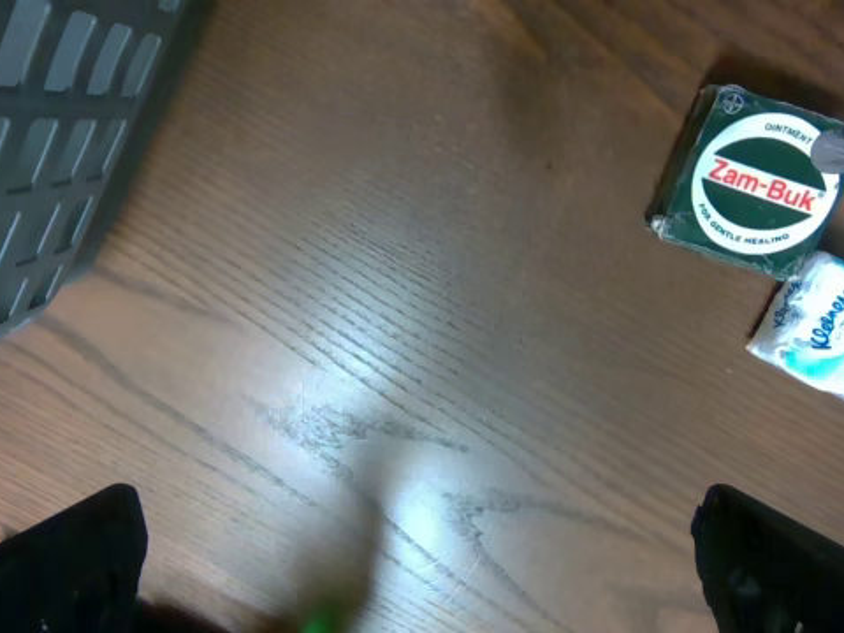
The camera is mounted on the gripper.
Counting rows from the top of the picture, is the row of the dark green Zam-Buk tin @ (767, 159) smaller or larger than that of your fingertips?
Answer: The row number is smaller for the dark green Zam-Buk tin @ (767, 159).
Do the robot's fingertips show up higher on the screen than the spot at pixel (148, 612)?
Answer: Yes.
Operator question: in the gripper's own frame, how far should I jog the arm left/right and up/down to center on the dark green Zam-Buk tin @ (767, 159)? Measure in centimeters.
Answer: You'd move 14 centimeters to the right and 3 centimeters up.
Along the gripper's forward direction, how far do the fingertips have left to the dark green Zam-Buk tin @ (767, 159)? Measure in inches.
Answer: Still 6 inches.
